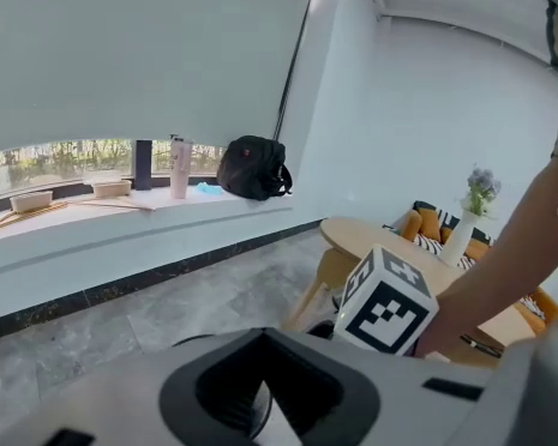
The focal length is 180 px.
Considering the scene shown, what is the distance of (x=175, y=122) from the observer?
72.7cm

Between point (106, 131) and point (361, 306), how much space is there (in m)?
0.928

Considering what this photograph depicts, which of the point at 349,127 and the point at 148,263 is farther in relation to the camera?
the point at 349,127

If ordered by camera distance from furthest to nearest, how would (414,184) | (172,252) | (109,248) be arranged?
(414,184) → (172,252) → (109,248)

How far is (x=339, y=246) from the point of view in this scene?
0.501 metres

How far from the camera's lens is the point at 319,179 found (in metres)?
1.581

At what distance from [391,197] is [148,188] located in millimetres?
2083

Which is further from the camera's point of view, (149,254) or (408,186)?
(408,186)

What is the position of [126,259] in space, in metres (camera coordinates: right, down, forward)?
(-0.593, 0.132, 0.558)

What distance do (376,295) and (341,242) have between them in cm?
42.5

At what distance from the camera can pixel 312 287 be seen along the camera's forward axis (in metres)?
0.630

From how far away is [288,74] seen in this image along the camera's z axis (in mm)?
1142

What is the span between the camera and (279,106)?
47.41 inches

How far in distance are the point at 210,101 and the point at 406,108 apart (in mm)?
1868

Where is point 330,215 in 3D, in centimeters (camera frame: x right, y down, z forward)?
(62.7, -10.0, 219.2)

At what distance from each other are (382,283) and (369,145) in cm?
212.6

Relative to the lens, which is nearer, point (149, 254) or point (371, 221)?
point (149, 254)

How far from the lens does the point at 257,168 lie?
89.9 centimetres

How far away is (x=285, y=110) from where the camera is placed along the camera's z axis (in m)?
1.254

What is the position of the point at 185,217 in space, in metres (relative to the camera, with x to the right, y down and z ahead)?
(-0.400, -0.029, 0.719)

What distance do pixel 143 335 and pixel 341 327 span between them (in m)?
0.711

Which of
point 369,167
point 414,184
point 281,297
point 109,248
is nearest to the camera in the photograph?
point 109,248

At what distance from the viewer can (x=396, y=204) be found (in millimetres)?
1761
